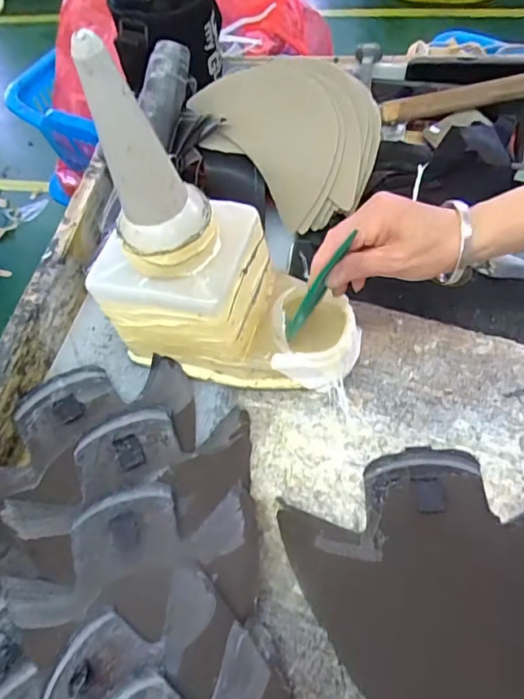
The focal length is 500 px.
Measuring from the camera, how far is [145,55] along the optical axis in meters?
0.500

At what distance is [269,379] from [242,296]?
0.270 ft

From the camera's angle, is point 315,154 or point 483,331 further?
point 315,154

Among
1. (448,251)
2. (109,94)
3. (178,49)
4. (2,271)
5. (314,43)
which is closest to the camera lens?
(109,94)

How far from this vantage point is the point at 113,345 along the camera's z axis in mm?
495

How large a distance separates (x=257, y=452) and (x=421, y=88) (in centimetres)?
47.8

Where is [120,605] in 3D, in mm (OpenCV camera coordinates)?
(-105, 190, 365)

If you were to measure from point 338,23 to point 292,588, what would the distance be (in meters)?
2.536

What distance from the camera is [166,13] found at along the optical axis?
49.1 centimetres

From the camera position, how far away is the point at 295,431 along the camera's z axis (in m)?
0.420

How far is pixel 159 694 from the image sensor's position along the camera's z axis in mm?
327

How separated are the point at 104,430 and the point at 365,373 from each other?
0.238m

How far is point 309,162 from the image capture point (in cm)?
52.2

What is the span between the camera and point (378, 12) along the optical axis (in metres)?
2.269

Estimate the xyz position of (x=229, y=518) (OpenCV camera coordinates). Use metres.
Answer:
(-0.025, 0.128, 0.374)

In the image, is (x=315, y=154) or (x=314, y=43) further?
(x=314, y=43)

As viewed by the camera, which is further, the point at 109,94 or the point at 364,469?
the point at 364,469

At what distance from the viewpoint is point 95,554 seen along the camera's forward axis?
39.1cm

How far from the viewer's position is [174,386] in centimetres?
45.6

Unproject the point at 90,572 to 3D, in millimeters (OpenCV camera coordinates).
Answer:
(-135, 175, 387)

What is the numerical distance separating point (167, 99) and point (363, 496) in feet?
1.366

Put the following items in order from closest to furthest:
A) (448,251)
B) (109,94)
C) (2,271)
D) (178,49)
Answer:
(109,94) < (448,251) < (178,49) < (2,271)

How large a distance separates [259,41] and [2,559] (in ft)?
2.961
